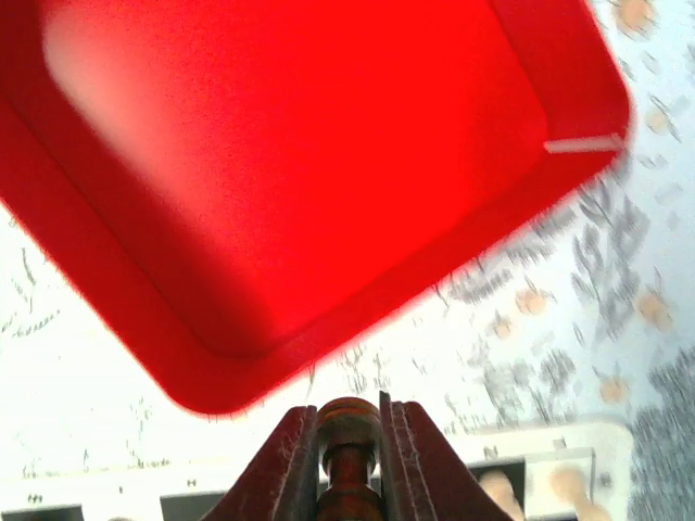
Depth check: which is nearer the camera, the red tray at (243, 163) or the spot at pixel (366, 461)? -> the spot at pixel (366, 461)
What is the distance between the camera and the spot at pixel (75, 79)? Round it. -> approx. 18cm
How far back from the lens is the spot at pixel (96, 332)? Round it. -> approx. 21cm
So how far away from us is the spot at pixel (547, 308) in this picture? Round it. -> approx. 22cm
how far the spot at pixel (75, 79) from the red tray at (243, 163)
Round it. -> approx. 7cm
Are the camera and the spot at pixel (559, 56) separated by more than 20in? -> no
